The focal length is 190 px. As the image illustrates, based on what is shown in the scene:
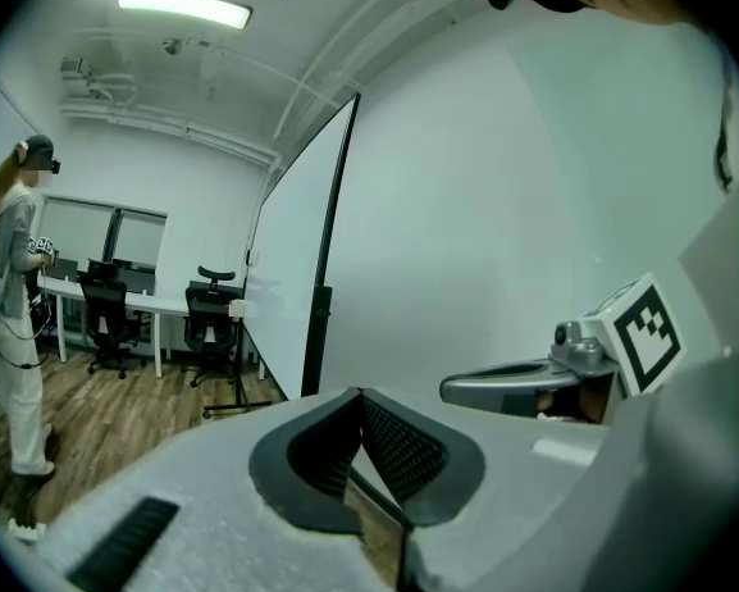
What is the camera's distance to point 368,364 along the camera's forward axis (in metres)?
1.017

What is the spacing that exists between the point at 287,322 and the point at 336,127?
0.587 metres

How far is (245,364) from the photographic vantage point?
221.2cm

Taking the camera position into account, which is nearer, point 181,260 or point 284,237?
point 284,237

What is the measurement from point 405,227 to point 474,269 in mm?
434

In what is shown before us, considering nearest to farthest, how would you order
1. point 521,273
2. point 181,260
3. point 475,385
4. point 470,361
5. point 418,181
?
point 475,385 < point 521,273 < point 470,361 < point 418,181 < point 181,260

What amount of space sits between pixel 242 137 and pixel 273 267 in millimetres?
2914

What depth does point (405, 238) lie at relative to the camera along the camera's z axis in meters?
0.950

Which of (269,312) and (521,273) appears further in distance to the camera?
(269,312)

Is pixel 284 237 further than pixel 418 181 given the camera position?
No

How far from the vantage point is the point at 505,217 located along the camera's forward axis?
1.990 ft

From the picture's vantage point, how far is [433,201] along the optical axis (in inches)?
33.50

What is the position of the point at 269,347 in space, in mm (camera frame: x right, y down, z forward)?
(-355, 186, 628)

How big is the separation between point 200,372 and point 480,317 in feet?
8.006

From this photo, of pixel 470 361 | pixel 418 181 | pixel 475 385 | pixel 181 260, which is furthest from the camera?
pixel 181 260

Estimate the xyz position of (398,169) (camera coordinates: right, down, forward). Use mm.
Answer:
(185, -769, 1054)

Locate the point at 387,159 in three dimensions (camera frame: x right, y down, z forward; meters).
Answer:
(0.129, -0.926, 1.154)

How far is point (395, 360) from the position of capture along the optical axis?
35.08 inches

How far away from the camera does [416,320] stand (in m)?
0.840

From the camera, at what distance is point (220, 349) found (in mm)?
1577

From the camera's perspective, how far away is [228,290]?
1.592m

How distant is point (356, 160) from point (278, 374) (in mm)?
1674

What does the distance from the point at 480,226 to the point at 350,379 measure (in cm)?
104.7
